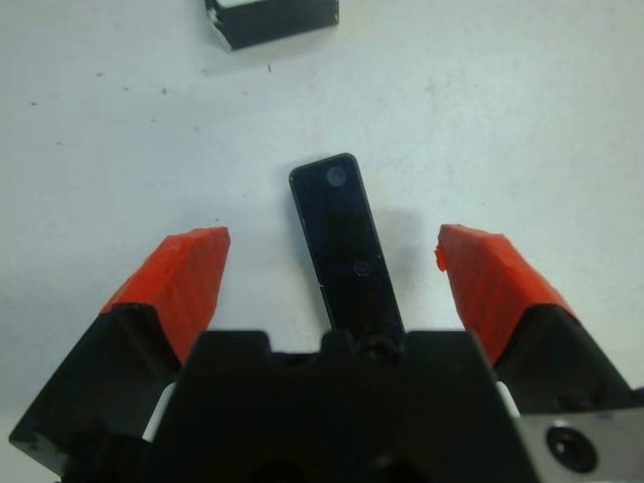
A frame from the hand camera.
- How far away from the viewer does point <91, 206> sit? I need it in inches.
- I'd estimate 5.2 inches.
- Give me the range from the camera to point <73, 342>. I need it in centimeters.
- Roughly 13.9 centimeters from the viewpoint.
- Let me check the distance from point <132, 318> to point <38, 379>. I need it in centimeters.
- Roughly 12.6 centimeters in a straight line.
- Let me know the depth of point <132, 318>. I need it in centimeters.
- Roughly 7.0 centimeters from the viewpoint.
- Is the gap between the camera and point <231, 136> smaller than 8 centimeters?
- no
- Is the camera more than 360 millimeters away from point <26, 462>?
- no
